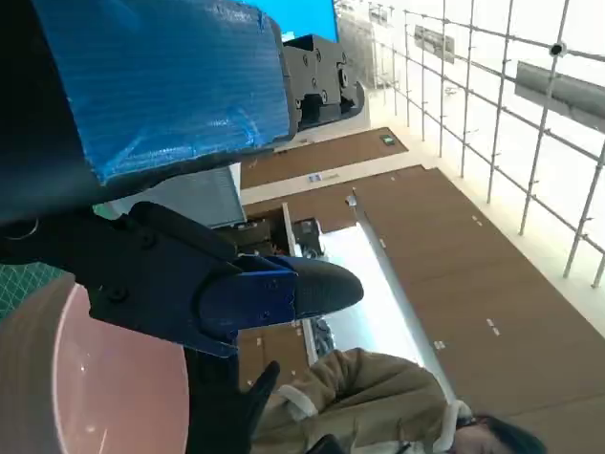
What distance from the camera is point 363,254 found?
314.1 cm

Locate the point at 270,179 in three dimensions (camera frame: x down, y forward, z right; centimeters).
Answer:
(-55.2, 434.1, -36.4)

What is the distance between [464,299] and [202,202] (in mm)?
2039

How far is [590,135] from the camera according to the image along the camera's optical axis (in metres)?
2.529

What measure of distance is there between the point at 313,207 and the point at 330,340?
1519 millimetres

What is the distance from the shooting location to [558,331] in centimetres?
219.9

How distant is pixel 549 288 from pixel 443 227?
87.0 centimetres

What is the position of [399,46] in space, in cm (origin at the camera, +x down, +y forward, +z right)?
(-228.1, 471.6, 121.8)

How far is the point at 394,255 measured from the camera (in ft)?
9.594

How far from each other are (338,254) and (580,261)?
5.824 ft

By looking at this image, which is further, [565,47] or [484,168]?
[484,168]

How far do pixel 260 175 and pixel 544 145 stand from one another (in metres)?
2.851

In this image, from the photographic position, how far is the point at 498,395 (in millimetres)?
1974

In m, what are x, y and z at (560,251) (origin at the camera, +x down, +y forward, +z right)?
(0.186, 2.787, 1.935)

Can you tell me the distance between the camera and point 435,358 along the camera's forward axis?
7.242 feet

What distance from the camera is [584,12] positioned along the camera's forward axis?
7.885 ft

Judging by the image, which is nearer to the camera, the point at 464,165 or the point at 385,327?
the point at 385,327

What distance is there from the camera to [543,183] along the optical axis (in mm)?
2989

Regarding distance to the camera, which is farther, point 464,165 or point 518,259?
point 464,165

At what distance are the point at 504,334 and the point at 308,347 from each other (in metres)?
1.210

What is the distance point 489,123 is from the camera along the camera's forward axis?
349.7cm
